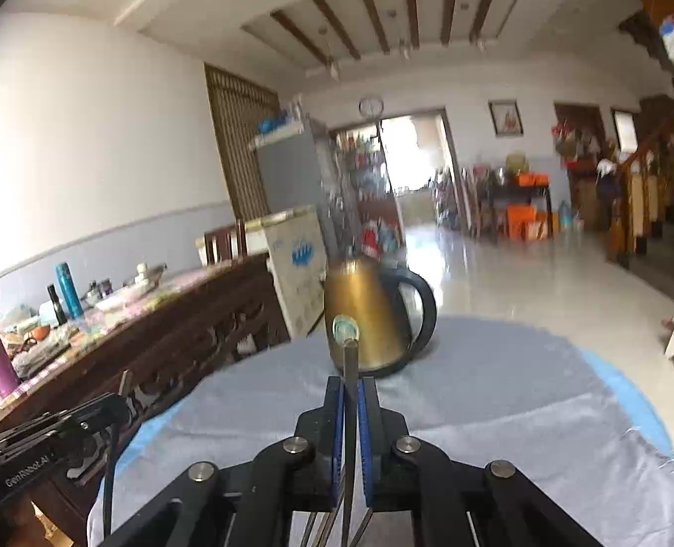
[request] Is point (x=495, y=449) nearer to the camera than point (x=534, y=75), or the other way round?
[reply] point (x=495, y=449)
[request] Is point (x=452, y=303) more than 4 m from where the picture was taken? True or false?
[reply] false
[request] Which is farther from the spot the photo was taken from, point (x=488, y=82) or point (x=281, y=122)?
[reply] point (x=488, y=82)
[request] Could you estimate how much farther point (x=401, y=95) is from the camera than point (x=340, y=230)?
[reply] 0.69 m
